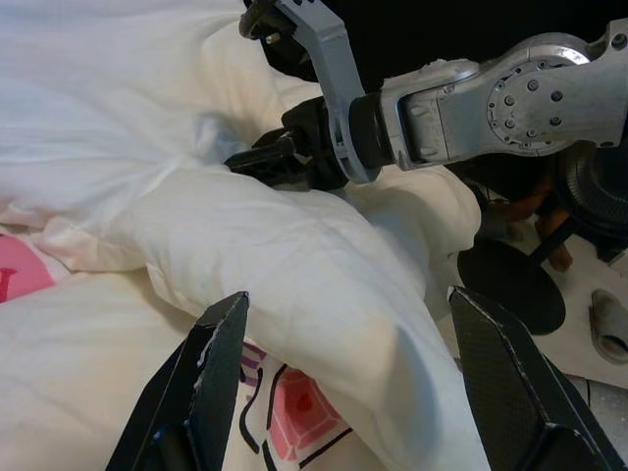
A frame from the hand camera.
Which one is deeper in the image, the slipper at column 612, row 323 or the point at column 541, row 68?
The slipper at column 612, row 323.
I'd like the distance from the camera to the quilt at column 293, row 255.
Roughly 19.2 cm.
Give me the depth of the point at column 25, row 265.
Roughly 19.6 cm.
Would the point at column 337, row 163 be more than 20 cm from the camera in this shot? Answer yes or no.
Yes.
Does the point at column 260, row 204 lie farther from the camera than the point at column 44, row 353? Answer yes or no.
Yes.
